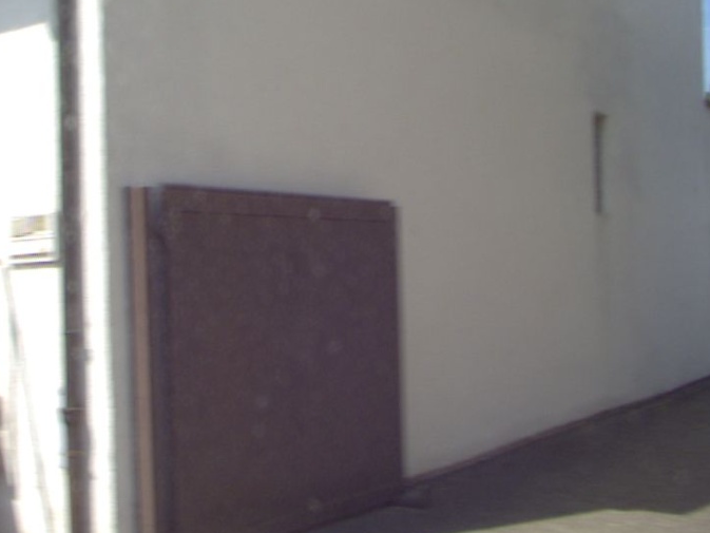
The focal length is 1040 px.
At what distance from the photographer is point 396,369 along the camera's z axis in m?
6.69

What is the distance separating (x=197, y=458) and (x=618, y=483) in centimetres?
374

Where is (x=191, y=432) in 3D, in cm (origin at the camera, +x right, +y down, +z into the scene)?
(-82, 80, 510)

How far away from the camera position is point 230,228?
5388 mm

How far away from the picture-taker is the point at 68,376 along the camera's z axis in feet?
15.5

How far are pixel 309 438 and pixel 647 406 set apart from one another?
7.27 metres

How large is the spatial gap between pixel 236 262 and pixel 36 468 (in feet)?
4.75

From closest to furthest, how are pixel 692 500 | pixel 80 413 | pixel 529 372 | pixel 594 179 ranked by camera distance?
pixel 80 413, pixel 692 500, pixel 529 372, pixel 594 179

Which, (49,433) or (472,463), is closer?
(49,433)

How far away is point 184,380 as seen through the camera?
5.04 meters

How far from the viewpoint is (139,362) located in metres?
4.85

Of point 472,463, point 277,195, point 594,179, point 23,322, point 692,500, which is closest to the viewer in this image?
point 23,322

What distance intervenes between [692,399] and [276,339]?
28.6 ft

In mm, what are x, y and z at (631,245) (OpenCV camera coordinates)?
(3032, -219, 12057)

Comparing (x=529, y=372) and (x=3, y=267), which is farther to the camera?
(x=529, y=372)

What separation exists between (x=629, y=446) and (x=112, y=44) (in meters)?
6.24

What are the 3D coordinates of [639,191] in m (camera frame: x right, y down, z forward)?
(3.21, -0.81, 12.44)

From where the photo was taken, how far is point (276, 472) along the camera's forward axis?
18.4 feet

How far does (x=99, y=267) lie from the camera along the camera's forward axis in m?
4.80

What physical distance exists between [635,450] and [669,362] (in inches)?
185

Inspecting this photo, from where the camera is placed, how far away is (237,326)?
541 centimetres

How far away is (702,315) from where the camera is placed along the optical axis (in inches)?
604

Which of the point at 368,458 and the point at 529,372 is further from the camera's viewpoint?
the point at 529,372
